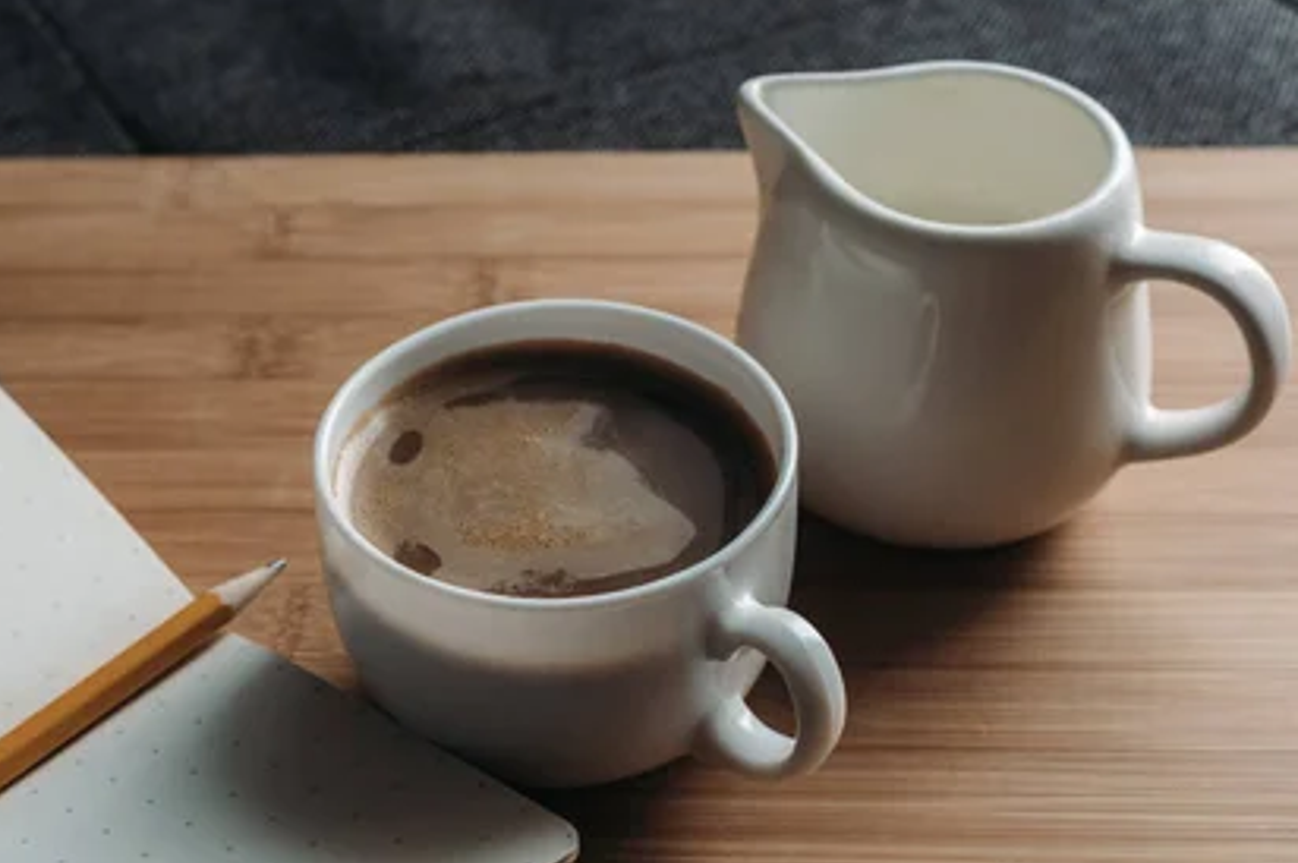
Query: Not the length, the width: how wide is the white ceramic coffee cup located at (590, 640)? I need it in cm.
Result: ~8.7 centimeters.
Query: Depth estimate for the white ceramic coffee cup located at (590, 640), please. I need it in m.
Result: ~0.616 meters.
